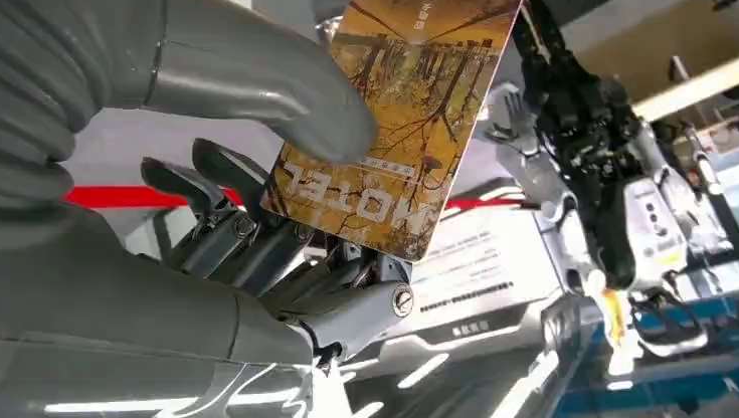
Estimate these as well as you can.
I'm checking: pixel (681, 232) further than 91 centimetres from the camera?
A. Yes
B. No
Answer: A. Yes
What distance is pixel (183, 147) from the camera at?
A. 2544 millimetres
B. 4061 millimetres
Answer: A. 2544 millimetres
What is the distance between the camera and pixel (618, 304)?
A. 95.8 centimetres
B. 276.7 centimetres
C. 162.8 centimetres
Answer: C. 162.8 centimetres
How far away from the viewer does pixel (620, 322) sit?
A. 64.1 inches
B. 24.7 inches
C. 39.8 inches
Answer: A. 64.1 inches
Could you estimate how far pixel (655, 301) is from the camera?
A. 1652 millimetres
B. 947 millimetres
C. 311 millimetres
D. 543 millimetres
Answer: A. 1652 millimetres
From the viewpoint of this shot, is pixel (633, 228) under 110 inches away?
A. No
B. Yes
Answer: B. Yes
